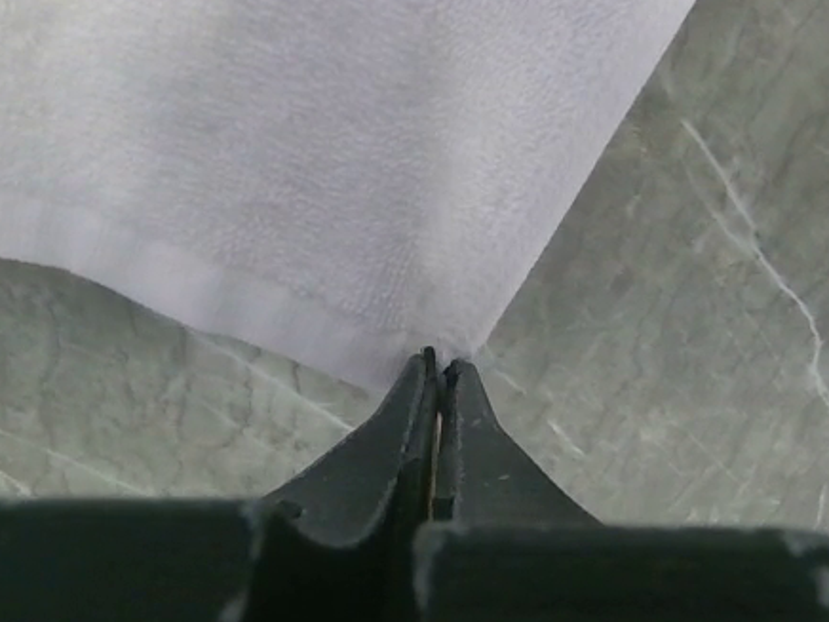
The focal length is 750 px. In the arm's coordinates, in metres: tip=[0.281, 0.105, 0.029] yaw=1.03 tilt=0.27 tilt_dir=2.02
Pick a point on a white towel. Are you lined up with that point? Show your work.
White towel: at (293, 84)
Going straight down, the gripper lands at: (441, 330)
Offset right in the picture ≈ -0.024 m
Offset up in the picture ≈ 0.056 m
Picture right, in the arm's axes = (cos(yaw), sin(yaw)) = (cos(1.03), sin(1.03)) = (0.515, 0.857)
Picture up, in the arm's axes = (-sin(yaw), cos(yaw)) = (-0.857, 0.515)
Move = offset right · picture right + offset up · picture up = -0.024 · (0.515, 0.857) + 0.056 · (-0.857, 0.515) = (-0.060, 0.008) m
Goal = tip + move = (0.281, 0.105) + (-0.060, 0.008) = (0.221, 0.113) m
Distance to move = √((-0.060)² + 0.008²) = 0.061 m
Lined up (within 0.02 m)? 0.061 ≥ 0.02, so no
